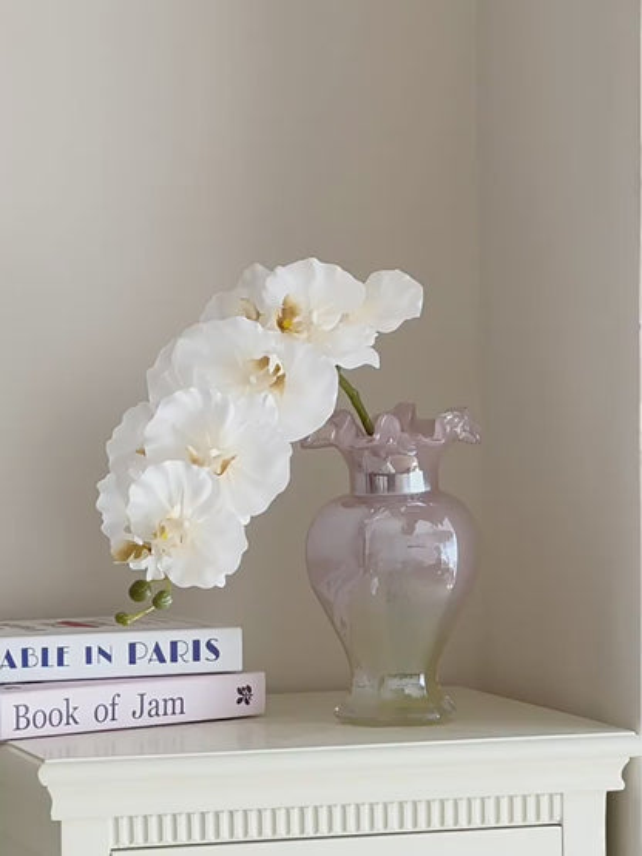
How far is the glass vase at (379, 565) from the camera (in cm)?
156.6
